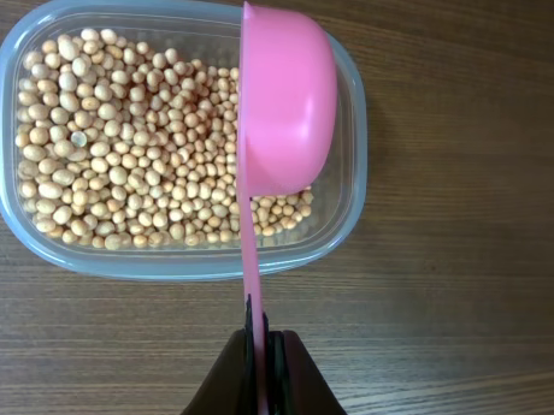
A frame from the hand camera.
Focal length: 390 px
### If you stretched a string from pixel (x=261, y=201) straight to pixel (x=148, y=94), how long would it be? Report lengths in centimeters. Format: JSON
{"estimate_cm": 7.9}

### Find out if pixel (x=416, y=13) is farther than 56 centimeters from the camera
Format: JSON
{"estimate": false}

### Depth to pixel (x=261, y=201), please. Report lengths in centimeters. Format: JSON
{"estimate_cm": 21.2}

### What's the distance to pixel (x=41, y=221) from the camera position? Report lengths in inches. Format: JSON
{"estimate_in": 5.9}

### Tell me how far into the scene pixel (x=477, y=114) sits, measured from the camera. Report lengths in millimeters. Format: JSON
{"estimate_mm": 298}

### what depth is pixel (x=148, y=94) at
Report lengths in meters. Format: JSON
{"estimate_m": 0.182}

